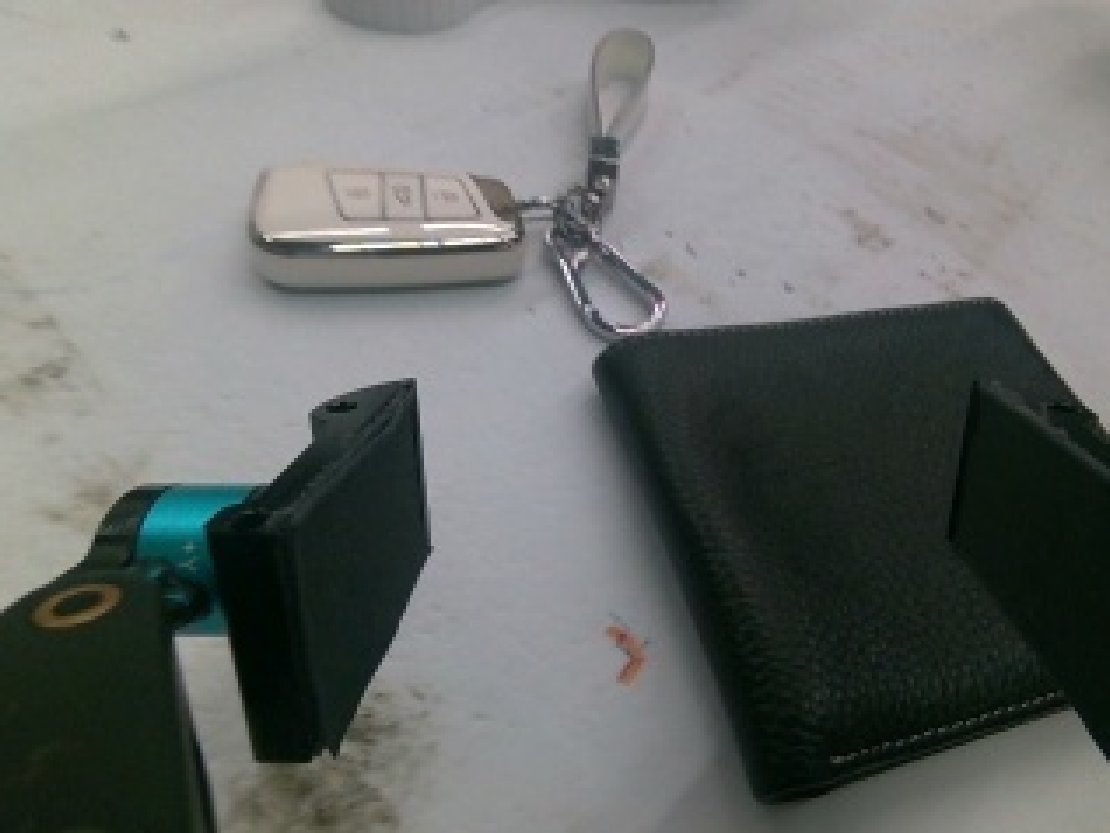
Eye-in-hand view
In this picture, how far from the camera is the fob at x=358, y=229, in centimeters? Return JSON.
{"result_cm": 18.6}

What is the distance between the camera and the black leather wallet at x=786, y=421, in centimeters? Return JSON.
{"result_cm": 16.6}

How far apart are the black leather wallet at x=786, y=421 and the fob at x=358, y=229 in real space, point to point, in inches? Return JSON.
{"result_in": 4.4}

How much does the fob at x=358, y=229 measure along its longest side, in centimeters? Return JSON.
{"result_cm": 6.4}

